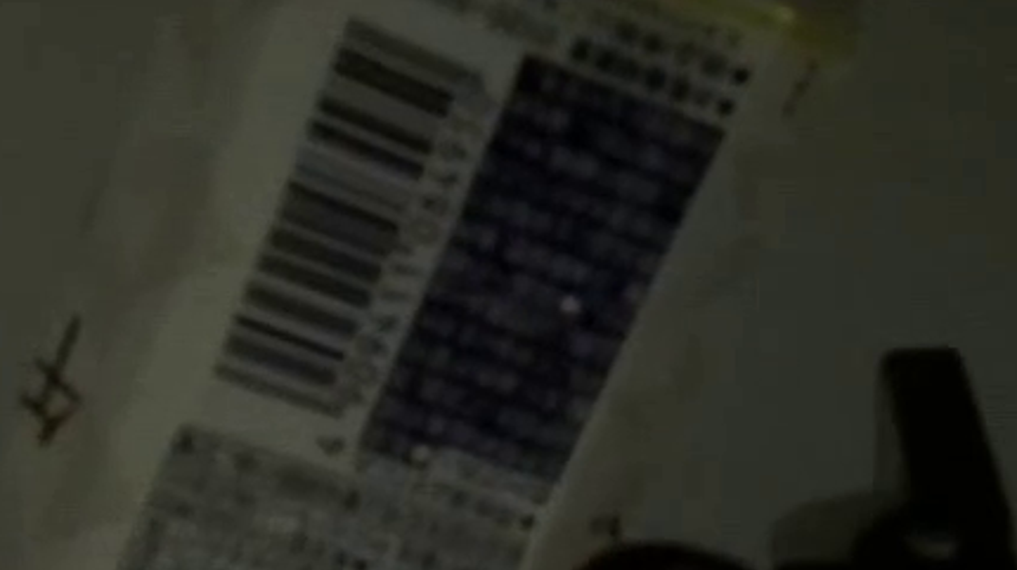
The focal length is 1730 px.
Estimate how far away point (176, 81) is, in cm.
15.2
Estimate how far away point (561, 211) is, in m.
0.156
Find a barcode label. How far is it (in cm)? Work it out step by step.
Location: (365, 199)
Edges: (288, 402), (421, 48)
Apparent size = sqrt((421 - 288)^2 + (402 - 48)^2) = 378 px
Physical size ≈ 3.5 cm
Distance = focal length * physical size / apparent size = 1730 * 3.5 / 378 = 16.0 cm
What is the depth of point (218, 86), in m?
0.150
